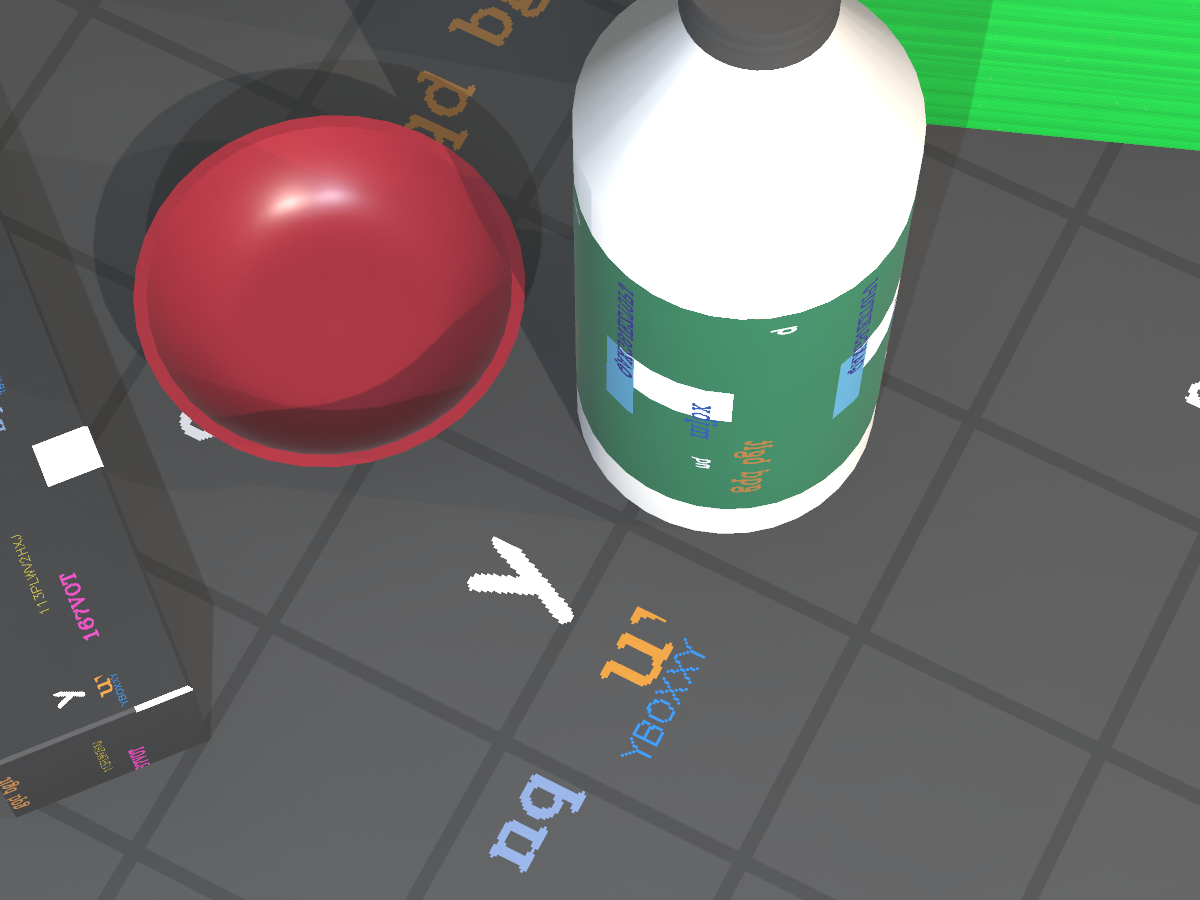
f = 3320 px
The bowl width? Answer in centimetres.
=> 8.9cm
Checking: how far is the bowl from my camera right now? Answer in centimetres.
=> 77.9cm
